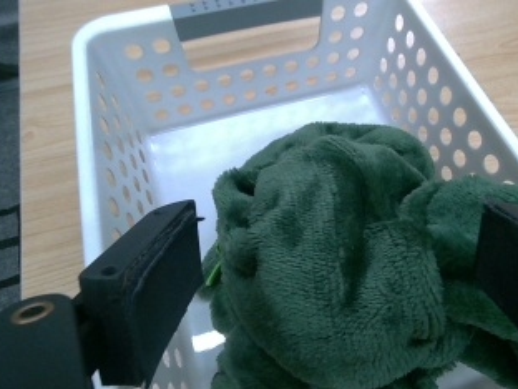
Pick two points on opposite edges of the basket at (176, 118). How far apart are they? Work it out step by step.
Actual size ~ 17.4 cm
Opposite edges: (76, 140), (484, 94)
Apparent size = sqrt((484 - 76)**2 + (140 - 94)**2) = 411 px
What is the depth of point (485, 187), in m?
0.110
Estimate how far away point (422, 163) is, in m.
0.177
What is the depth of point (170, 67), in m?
0.195
